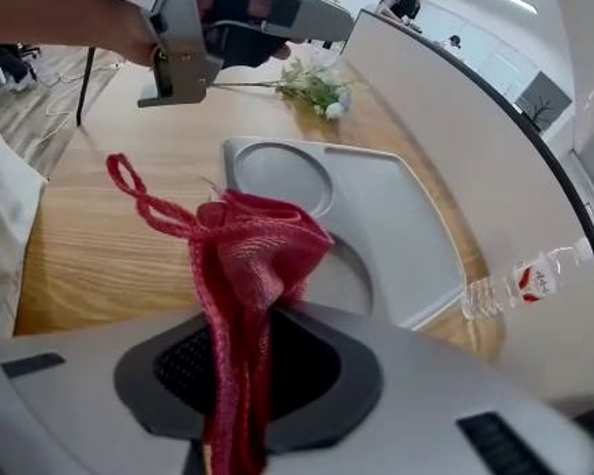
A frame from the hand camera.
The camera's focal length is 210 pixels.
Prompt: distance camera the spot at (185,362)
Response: 6.8 cm.

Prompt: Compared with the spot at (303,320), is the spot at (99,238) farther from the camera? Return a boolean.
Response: True

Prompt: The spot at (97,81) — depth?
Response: 102.9 cm.

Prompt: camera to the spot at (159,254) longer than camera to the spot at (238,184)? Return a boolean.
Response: True

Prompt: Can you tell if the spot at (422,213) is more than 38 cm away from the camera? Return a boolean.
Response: False

